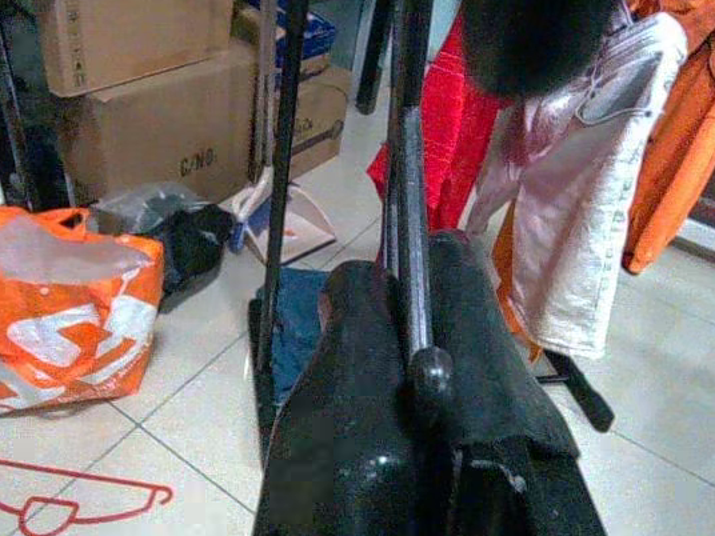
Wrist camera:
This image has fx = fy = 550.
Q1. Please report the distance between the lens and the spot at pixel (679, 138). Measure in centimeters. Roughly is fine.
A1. 69 centimeters

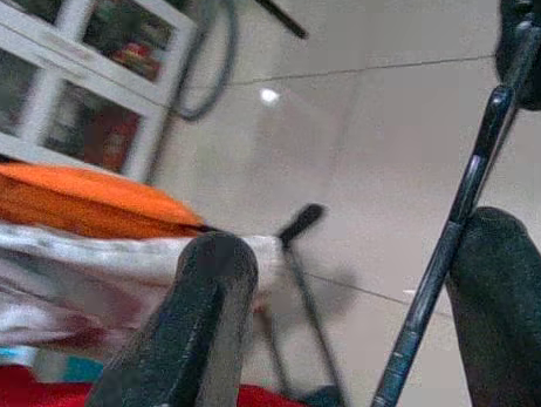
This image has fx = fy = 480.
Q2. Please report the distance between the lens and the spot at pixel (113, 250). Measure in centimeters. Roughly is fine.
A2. 63 centimeters

